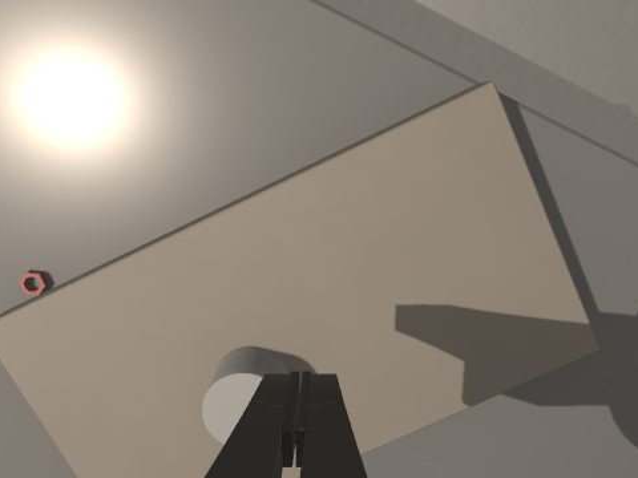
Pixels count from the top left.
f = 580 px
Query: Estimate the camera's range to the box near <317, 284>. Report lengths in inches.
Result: 9 inches
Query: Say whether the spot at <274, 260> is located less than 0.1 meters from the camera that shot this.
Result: no
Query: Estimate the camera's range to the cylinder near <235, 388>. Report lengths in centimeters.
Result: 22 centimeters
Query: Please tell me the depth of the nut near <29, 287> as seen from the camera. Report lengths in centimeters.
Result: 26 centimeters
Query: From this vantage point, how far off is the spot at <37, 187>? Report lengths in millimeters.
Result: 250 millimeters
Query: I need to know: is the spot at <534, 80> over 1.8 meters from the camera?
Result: no
